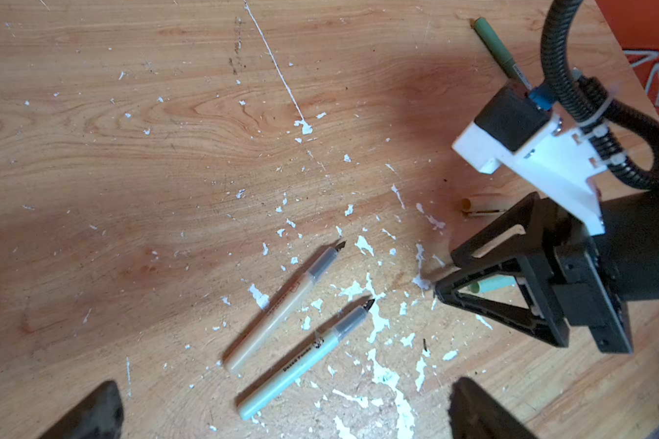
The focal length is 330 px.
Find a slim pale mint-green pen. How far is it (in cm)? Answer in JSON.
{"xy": [300, 361], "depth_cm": 22.7}
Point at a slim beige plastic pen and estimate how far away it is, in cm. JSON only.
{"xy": [279, 307], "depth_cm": 23.3}
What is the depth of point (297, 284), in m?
0.241
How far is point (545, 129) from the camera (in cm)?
18.6
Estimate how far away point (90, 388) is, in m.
0.197
